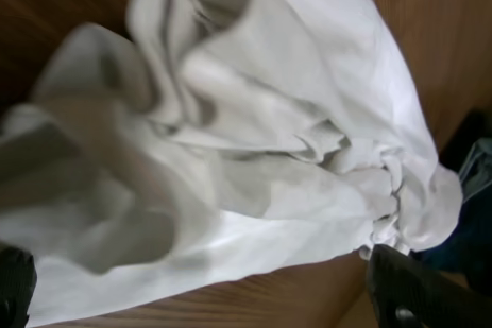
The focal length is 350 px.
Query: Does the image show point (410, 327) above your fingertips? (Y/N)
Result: N
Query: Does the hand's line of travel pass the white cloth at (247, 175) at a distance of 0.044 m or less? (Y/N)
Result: Y
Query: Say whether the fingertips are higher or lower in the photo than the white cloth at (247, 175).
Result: lower
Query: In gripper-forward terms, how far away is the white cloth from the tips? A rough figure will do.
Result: 0.05 m
